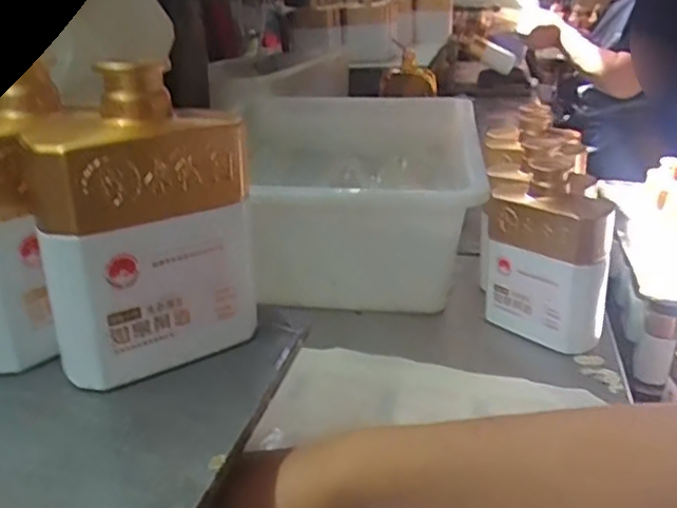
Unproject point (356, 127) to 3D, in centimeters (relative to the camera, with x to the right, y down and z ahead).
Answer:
(3.2, -22.4, 110.6)

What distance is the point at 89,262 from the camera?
1.020 feet

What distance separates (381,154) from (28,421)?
34.42 inches

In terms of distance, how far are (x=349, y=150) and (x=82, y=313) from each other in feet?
2.85

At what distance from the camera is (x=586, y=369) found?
0.56 metres

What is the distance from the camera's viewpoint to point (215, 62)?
1521mm

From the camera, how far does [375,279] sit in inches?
25.31

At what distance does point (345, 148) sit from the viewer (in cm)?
115.7

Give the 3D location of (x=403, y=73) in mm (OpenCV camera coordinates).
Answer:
(123, -344, 1194)

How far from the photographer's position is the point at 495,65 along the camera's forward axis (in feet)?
5.91

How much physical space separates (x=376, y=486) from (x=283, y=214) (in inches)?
13.54

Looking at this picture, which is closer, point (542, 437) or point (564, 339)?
point (542, 437)

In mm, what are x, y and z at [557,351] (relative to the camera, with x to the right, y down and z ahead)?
(204, 91, 584)

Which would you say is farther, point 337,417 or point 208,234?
point 337,417

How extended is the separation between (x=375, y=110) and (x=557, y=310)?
1.908ft

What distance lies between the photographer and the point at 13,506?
262 mm

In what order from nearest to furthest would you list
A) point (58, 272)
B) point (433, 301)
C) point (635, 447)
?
1. point (635, 447)
2. point (58, 272)
3. point (433, 301)

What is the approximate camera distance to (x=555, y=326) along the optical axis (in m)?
0.57

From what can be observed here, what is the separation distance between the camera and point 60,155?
0.29 meters

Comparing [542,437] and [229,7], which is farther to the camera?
[229,7]

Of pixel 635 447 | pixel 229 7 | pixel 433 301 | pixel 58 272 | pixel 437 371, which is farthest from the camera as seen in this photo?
pixel 229 7

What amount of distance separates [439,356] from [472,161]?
0.21 m

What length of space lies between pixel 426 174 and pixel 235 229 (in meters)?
0.76
